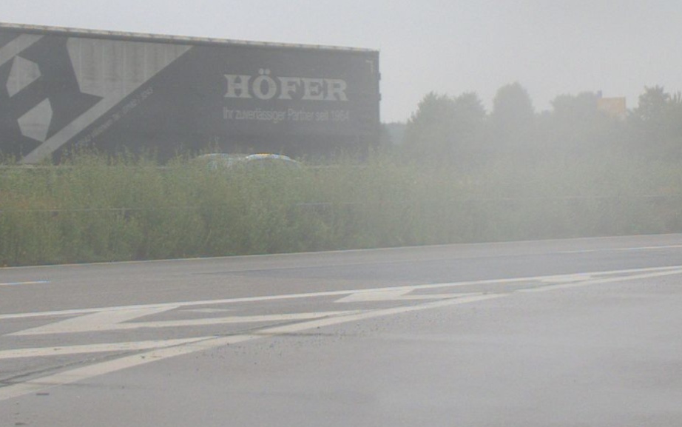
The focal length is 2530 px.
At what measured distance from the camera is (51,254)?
114 ft

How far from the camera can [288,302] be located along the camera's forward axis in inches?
980

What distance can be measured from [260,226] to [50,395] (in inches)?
940

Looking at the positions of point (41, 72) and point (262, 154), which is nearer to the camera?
point (262, 154)

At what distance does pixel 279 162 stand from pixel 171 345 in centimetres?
2335

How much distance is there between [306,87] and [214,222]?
16379mm

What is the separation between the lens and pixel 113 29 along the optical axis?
48.5 metres

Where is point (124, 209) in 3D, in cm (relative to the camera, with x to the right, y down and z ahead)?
(-313, -7, 3650)

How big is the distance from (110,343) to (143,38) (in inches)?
1212

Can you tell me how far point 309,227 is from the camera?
130ft

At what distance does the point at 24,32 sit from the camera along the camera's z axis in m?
46.8

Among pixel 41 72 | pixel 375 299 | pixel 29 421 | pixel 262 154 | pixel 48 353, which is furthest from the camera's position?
pixel 41 72

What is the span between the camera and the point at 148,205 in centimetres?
3705

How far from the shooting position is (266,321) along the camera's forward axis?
21.7 metres

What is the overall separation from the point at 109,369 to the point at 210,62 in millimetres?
34559

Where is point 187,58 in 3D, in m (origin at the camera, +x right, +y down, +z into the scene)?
(-3.05, -3.05, 50.14)

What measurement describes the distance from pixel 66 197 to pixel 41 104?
36.0ft

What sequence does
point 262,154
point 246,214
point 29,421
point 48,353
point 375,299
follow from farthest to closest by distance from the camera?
point 262,154
point 246,214
point 375,299
point 48,353
point 29,421

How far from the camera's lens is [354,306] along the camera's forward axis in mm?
24164

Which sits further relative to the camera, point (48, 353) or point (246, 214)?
point (246, 214)

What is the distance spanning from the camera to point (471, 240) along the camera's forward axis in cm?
4378

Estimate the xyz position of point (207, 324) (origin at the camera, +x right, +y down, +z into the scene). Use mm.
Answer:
(-1117, 922, 21239)

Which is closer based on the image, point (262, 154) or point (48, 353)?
point (48, 353)
